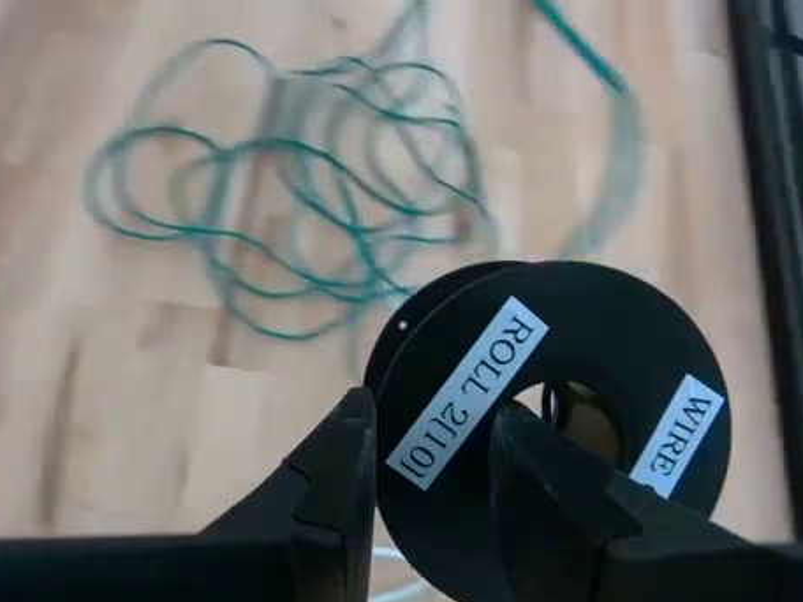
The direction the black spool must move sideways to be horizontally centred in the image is left.
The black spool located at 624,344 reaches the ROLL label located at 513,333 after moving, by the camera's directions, 2.2 cm left, 0.2 cm up and 0.3 cm back.
